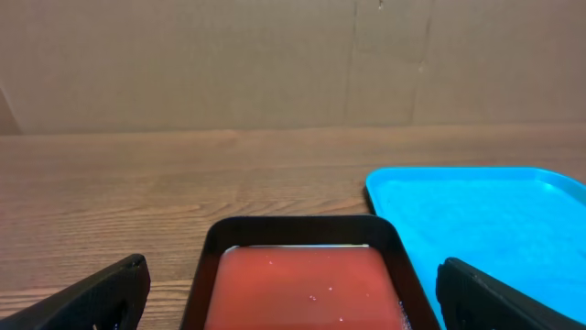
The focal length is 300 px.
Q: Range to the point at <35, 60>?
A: about 49.0 centimeters
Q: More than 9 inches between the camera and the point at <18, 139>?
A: yes
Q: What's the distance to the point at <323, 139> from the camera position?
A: about 56.1 centimeters
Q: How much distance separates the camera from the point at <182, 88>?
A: about 53.5 centimeters
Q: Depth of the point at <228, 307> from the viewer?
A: about 26.1 centimeters
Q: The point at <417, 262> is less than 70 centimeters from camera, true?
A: yes
